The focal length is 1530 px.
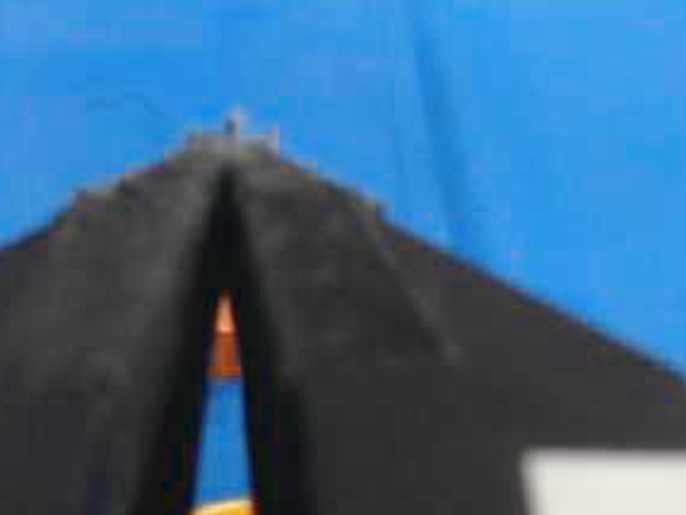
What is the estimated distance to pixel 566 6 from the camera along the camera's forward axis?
600 mm

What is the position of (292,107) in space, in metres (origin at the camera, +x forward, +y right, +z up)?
(0.540, -0.018, 0.053)

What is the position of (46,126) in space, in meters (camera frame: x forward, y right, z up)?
(0.521, -0.102, 0.045)

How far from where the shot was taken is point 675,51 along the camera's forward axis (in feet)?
1.910

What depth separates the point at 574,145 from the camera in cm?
53.6

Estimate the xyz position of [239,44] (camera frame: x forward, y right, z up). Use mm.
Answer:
(564, -38, 79)

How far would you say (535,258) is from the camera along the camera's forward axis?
491 millimetres

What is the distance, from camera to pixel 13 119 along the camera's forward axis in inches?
20.53

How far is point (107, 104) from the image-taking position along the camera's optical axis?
1.743ft

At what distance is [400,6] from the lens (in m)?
0.591

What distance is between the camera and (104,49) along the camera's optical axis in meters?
0.556

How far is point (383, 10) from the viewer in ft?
1.927
